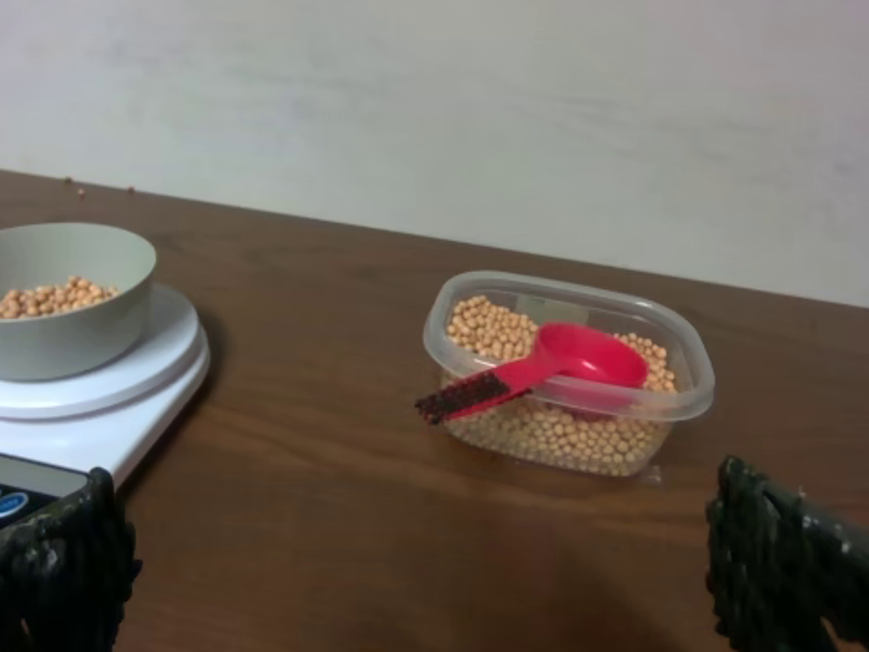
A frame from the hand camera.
How far past the fingertips, in the pointing direction, is the bowl @ (x=26, y=256)? Use a full sentence.
Moving straight along its axis, the tool tip reaches the level of the bowl @ (x=26, y=256) after 27.1 cm.
Teleop check — nudging the hand 50 cm forward, would it still be short of the red scoop?
No.
side-to-side offset of the red scoop from fingertips
Use a full sentence.
Measured sideways from the fingers, the position of the red scoop is 9.6 cm to the right.
Before grasping the bowl @ (x=26, y=256), does the gripper need to go left?
Yes.
